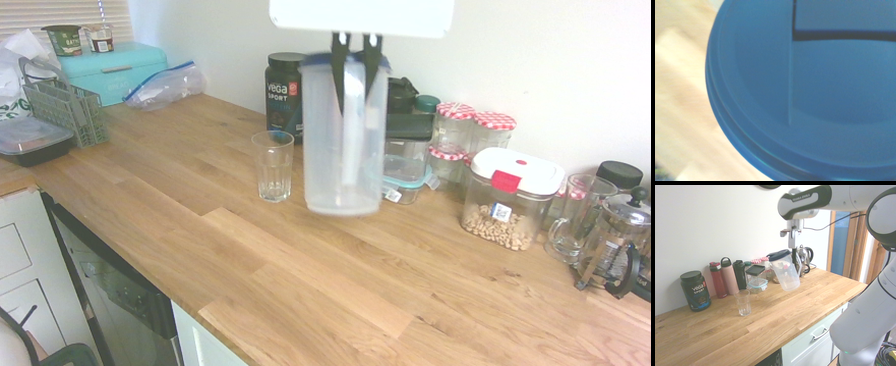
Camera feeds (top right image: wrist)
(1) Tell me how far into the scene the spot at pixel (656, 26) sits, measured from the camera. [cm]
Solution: about 43.1 cm
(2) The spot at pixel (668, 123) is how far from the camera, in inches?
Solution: about 16.5 in
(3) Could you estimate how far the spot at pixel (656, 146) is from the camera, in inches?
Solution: about 16.5 in
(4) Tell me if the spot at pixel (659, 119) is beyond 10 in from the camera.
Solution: yes
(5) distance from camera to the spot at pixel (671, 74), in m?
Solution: about 0.424 m
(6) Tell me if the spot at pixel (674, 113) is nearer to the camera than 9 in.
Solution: no
